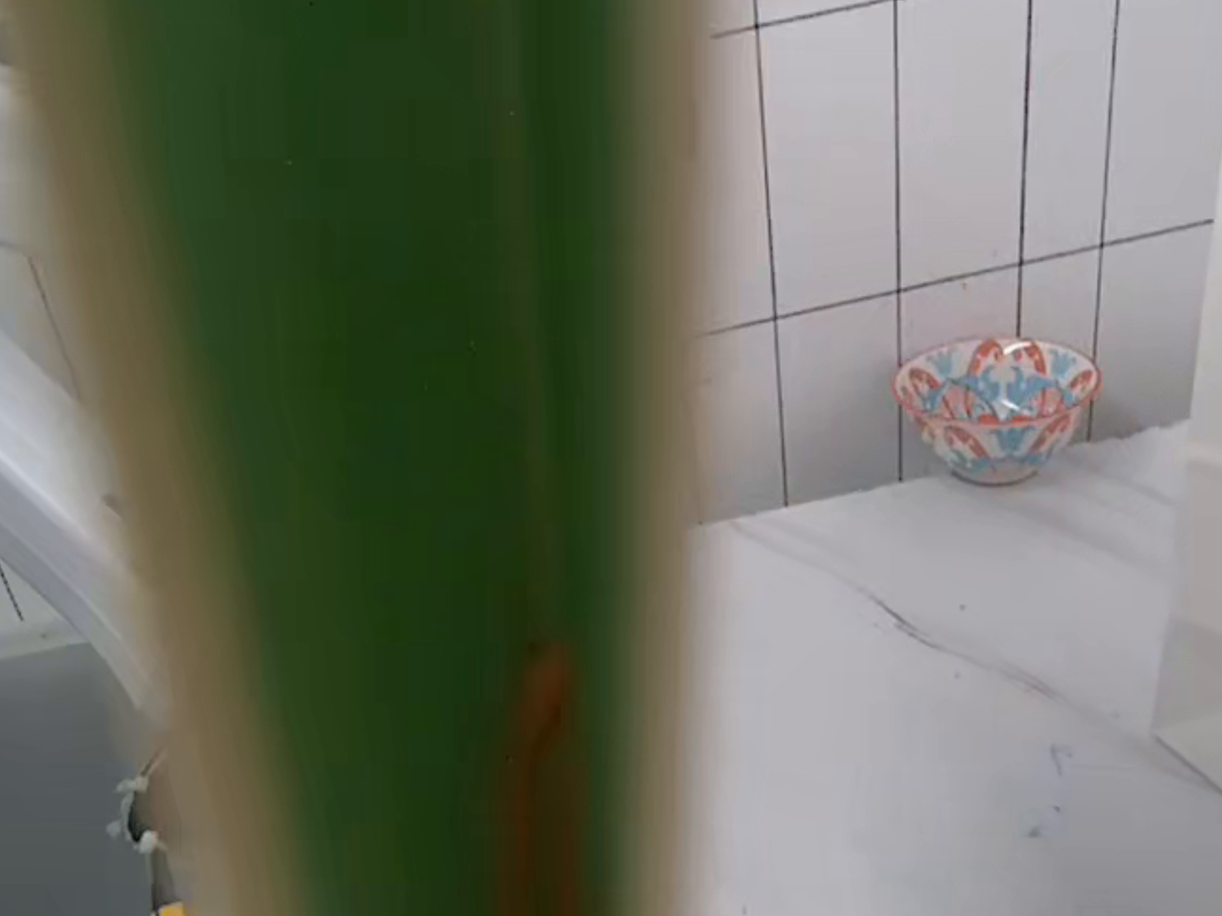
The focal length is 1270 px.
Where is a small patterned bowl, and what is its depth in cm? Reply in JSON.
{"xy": [996, 399], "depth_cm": 75.6}
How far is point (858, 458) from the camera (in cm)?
84.0
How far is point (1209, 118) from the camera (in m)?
0.771
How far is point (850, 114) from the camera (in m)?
0.732
